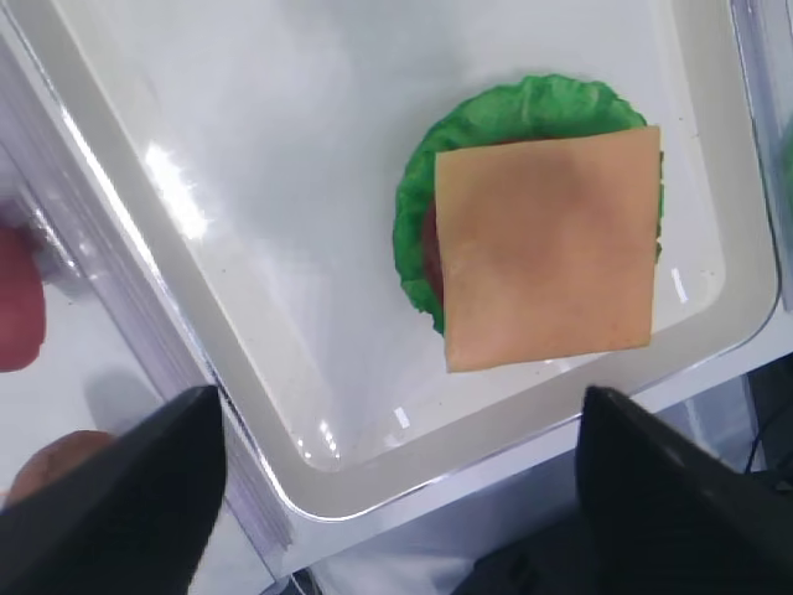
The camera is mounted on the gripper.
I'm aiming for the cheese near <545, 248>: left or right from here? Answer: Pretty sure it's right.
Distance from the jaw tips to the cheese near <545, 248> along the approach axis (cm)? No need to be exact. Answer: 12 centimetres or so.
